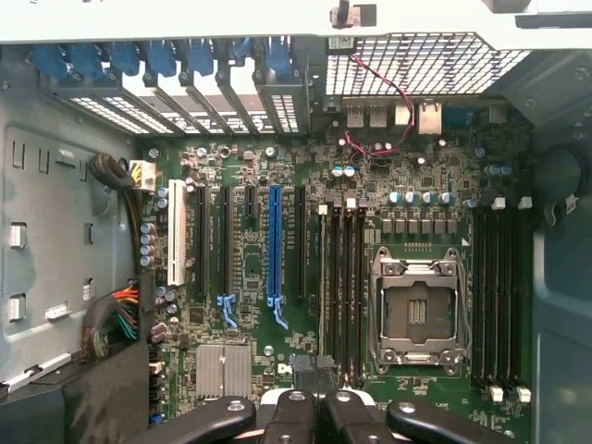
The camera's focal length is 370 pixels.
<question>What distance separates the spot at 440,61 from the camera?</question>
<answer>0.209 m.</answer>
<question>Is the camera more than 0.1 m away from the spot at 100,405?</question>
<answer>Yes.</answer>
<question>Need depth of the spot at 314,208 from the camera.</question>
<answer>0.303 m.</answer>
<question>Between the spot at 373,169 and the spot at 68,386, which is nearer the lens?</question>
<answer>The spot at 68,386.</answer>
